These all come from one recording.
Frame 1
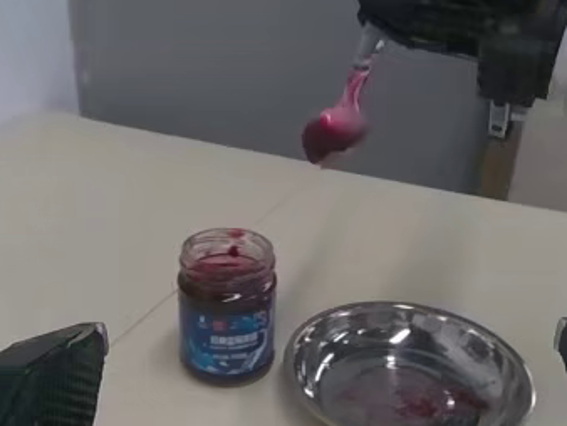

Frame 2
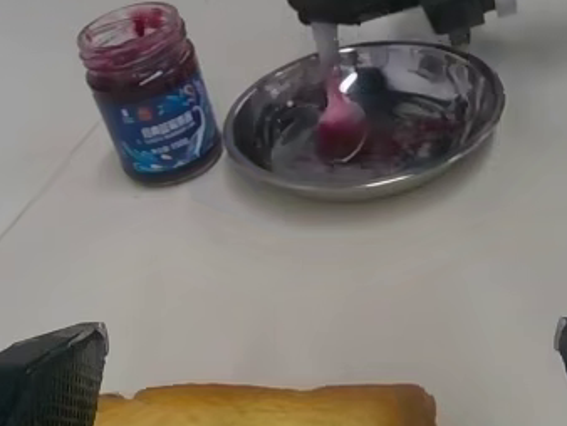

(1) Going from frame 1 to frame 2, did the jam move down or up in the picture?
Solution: up
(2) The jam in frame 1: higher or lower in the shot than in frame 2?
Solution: lower
